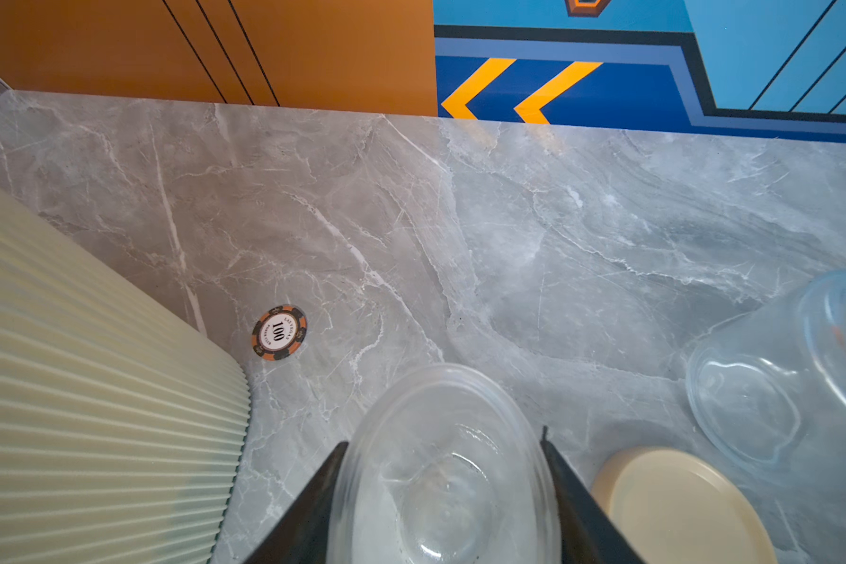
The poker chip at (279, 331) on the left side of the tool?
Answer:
yes
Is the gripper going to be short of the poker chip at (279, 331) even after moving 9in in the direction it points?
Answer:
no
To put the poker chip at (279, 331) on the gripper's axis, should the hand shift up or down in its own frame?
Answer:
down
